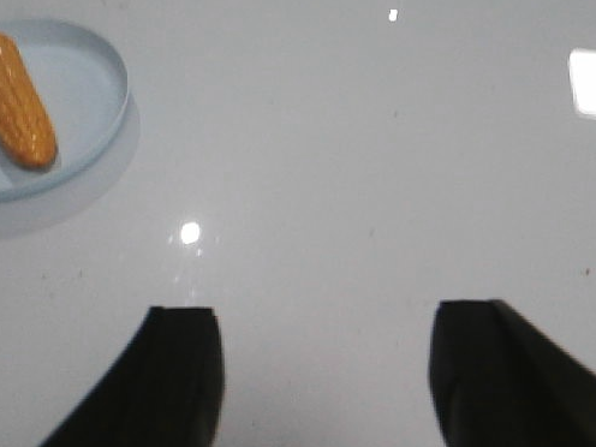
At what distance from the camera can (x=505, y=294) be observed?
0.394m

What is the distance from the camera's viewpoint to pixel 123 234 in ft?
1.366

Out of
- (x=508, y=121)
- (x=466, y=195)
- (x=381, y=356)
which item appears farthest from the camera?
(x=508, y=121)

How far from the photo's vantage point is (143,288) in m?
0.393

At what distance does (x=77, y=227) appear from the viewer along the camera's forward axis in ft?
1.375

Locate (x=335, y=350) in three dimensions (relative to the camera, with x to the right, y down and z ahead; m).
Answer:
(0.024, 0.078, 0.372)

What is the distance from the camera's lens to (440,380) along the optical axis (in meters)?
0.105

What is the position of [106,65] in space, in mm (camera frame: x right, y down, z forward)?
(-166, -137, 512)

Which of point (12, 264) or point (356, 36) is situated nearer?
point (12, 264)

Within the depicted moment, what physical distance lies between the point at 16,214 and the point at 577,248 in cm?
39.5

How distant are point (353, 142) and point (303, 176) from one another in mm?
54

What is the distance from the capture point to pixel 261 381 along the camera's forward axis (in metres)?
0.360

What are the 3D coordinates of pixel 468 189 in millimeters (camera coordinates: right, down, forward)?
(128, -26, 443)

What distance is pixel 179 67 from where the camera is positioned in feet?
1.684

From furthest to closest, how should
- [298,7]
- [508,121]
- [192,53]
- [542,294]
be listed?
[298,7] → [192,53] → [508,121] → [542,294]

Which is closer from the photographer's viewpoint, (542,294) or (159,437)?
(159,437)

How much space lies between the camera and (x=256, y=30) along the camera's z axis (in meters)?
0.543

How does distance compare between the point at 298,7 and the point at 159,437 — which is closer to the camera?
the point at 159,437

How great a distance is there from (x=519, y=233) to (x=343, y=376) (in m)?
0.167

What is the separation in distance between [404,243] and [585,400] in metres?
0.337

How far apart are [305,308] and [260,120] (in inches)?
6.71

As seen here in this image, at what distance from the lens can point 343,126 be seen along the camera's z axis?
1.564 feet
